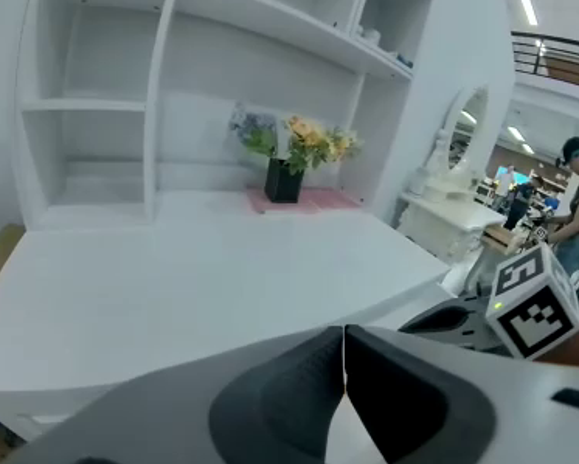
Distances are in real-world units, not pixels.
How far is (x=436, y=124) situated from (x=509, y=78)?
1.302 metres

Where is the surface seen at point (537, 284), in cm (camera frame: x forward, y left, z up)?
(11.5, -18.4, -4.5)

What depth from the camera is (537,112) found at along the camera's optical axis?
90.09 inches

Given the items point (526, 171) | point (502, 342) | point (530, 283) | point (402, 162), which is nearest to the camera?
point (530, 283)

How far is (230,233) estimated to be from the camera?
564 mm

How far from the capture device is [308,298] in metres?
0.410

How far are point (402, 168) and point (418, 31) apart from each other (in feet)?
2.463

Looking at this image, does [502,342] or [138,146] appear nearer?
[502,342]

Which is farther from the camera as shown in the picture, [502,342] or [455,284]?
[455,284]

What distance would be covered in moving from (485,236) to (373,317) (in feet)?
4.452

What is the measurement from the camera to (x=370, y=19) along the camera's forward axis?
25.78 inches

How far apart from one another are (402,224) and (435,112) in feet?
2.312

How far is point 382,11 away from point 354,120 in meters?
0.460

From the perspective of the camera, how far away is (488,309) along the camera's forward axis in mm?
149

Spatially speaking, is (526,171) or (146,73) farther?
(526,171)

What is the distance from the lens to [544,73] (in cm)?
184.2

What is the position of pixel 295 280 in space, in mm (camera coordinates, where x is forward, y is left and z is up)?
(451, -10, -92)

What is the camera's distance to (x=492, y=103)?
1284mm

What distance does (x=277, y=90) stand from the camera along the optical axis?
2.350ft

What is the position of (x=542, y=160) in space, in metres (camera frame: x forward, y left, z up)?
(2.543, -4.406, 1.253)

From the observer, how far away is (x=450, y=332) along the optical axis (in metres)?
0.198

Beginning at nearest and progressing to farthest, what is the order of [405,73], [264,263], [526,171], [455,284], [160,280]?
[160,280] < [264,263] < [405,73] < [455,284] < [526,171]

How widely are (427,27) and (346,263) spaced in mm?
806
